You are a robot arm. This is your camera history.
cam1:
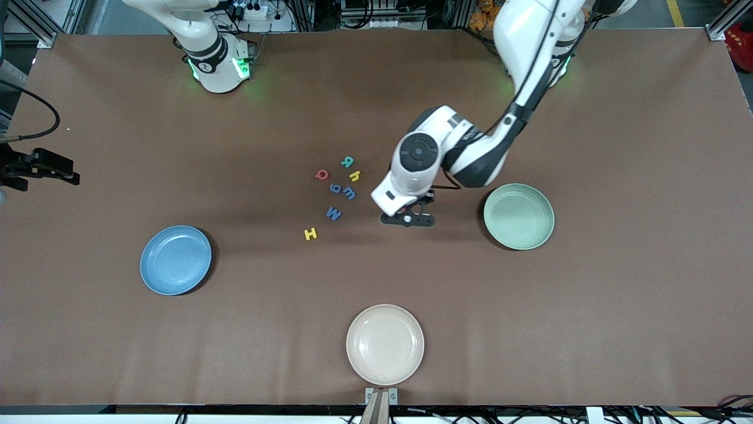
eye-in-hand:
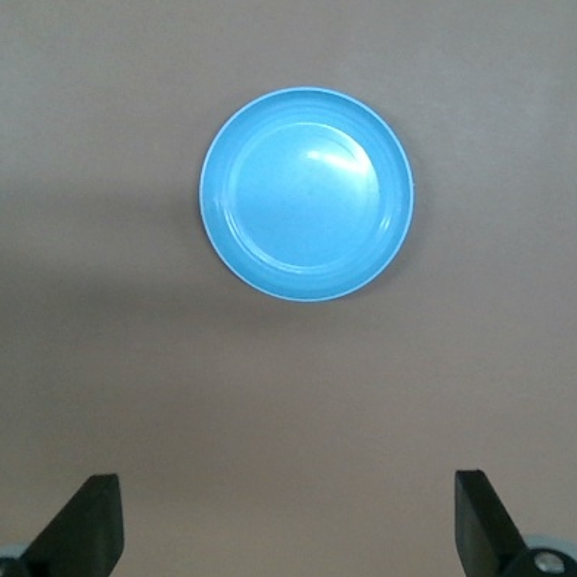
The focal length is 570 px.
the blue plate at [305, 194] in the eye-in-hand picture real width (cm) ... 20.0
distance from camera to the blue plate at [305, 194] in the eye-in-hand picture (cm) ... 54.1
